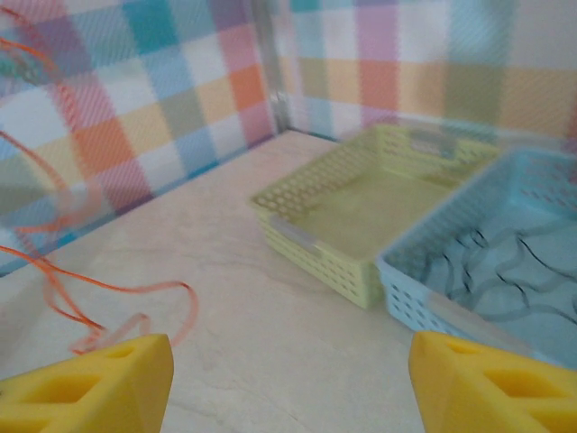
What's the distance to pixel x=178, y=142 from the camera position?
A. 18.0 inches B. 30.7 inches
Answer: B.
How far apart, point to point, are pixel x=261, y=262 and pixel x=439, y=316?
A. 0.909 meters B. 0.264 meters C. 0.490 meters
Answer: B.
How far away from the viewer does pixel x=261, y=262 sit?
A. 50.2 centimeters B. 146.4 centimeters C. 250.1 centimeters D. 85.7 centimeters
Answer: A.
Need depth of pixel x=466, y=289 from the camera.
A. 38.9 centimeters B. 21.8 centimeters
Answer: A.
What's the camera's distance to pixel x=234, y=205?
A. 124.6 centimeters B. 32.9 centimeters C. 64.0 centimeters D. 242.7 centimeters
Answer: C.
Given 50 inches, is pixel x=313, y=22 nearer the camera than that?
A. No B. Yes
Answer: B.
